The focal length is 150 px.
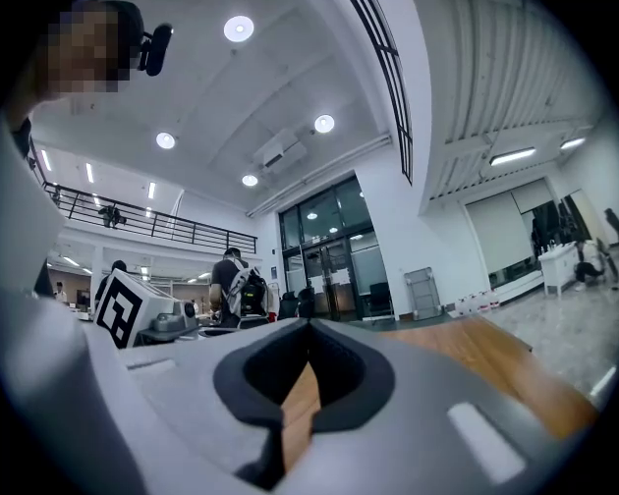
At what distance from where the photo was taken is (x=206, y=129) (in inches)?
132.03

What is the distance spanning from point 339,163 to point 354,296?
4.221 metres

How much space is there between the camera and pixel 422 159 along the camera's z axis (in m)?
1.656

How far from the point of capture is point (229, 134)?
374.2 centimetres

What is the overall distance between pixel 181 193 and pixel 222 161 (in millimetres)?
1977

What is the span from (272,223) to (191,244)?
3.143 meters

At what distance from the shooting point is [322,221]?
17.008 ft

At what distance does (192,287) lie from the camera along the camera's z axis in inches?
181.97

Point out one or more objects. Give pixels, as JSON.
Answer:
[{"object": "backpack", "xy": [236, 285]}]

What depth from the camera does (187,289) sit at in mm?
4455

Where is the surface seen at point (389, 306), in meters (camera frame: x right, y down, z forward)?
(2.042, 1.523, 3.371)

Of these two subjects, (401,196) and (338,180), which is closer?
(401,196)

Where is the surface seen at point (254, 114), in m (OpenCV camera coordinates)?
(-1.618, -3.942, 3.351)

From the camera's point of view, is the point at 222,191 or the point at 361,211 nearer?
the point at 361,211

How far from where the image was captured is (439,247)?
2851 mm

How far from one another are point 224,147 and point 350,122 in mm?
4300

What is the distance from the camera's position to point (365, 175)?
4191 millimetres

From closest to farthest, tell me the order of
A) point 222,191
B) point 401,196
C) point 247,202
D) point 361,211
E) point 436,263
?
point 436,263
point 401,196
point 361,211
point 222,191
point 247,202
